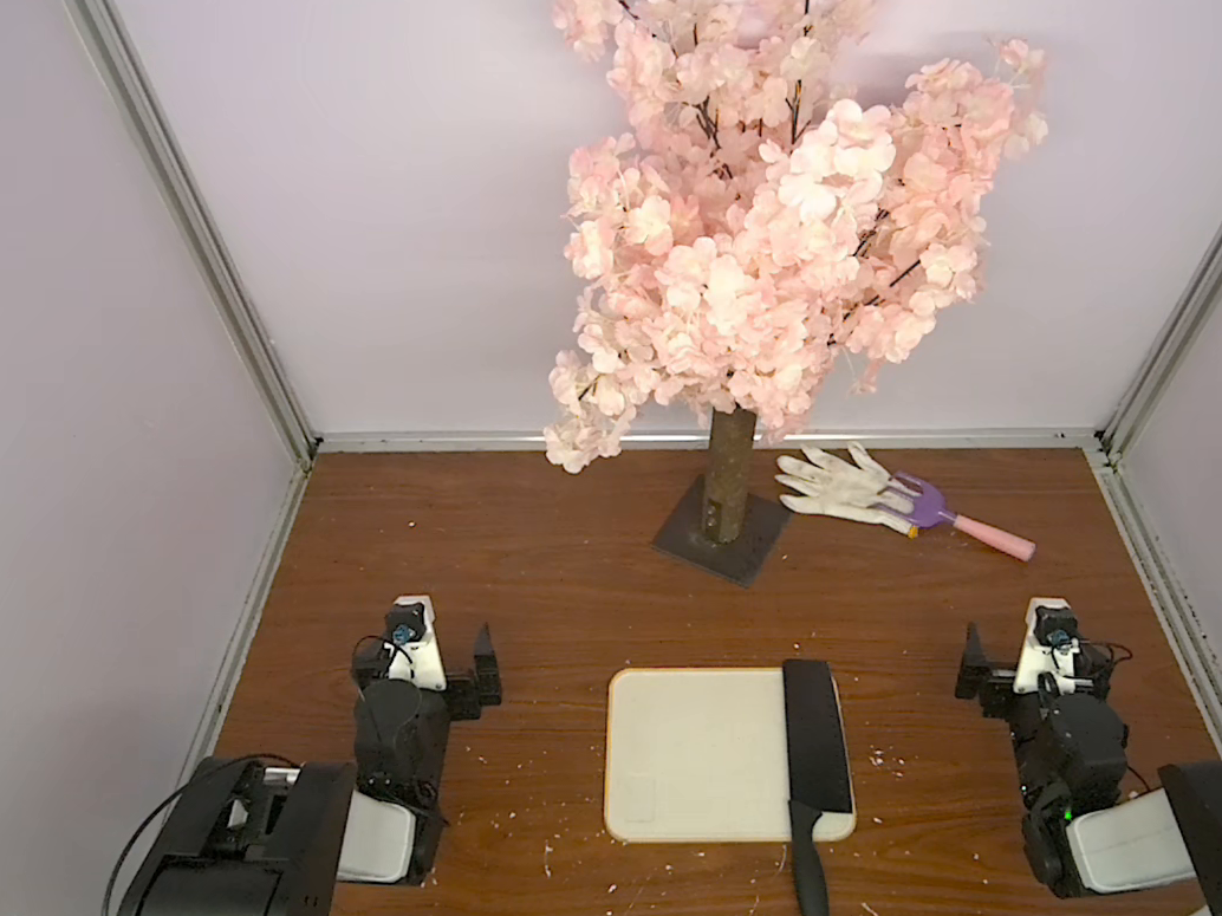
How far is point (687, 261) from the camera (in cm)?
59.4
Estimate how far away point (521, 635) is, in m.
1.055
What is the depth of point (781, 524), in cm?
114.3
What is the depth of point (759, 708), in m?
0.960
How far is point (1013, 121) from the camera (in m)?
0.724
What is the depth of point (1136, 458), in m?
1.242
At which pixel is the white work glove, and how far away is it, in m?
(813, 479), 1.187 m
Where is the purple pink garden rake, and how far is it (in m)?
(930, 510), 1.136 m
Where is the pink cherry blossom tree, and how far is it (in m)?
(748, 232), 0.617 m
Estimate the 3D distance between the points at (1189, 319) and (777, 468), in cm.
54.5
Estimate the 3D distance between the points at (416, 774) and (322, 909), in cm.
24.0
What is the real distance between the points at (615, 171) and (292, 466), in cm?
83.6
